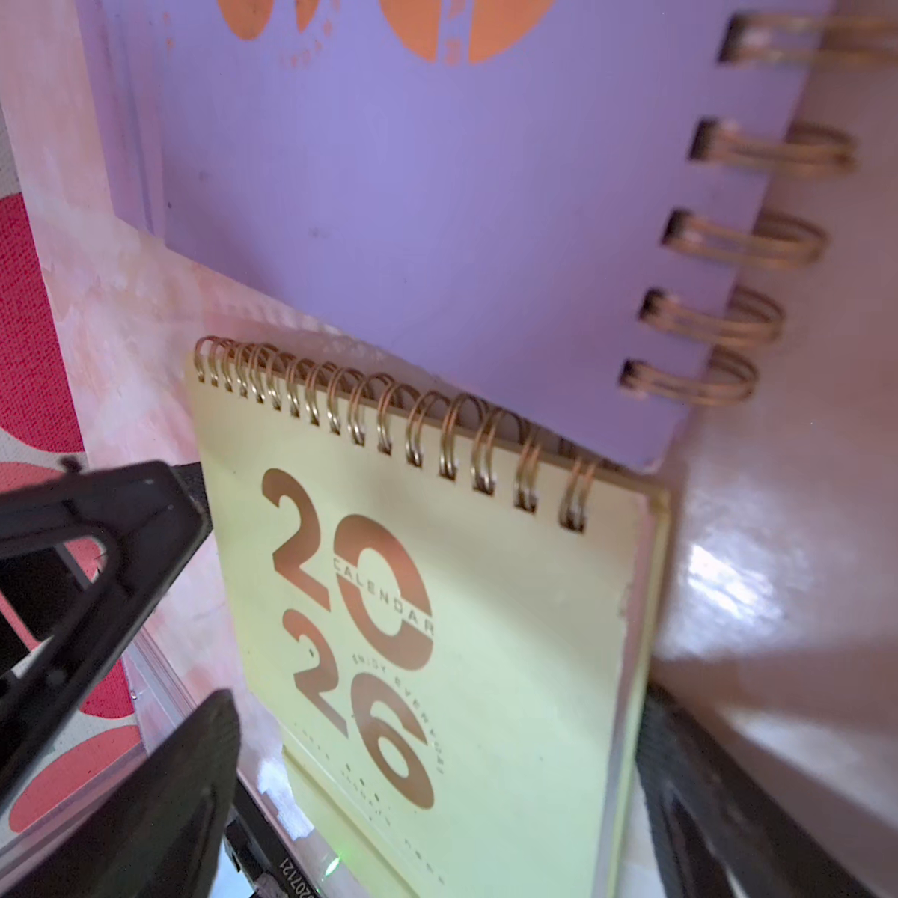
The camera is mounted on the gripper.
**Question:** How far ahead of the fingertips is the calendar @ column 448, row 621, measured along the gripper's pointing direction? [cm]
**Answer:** 1.7 centimeters in the pointing direction.

